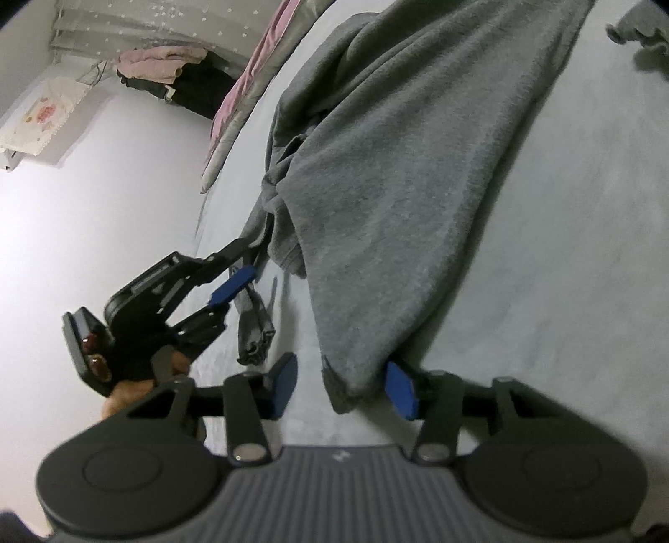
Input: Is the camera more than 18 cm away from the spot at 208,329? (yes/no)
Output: yes
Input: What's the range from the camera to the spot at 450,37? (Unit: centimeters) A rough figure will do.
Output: about 15 cm
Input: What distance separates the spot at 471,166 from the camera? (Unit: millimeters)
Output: about 123 mm
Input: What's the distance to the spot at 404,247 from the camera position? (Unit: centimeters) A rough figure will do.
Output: about 15 cm
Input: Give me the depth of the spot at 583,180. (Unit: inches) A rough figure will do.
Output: about 3 in
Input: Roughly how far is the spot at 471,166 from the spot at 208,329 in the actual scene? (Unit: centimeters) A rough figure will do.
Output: about 29 cm
